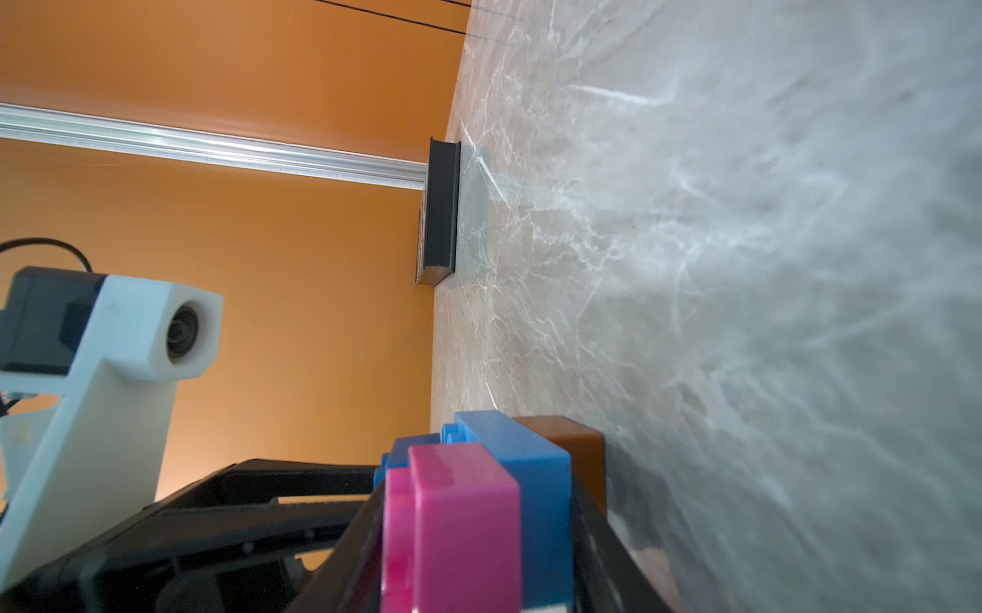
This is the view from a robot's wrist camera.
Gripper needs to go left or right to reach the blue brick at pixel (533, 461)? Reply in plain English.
Compared with the jaws, the blue brick at pixel (533, 461) is off to the right.

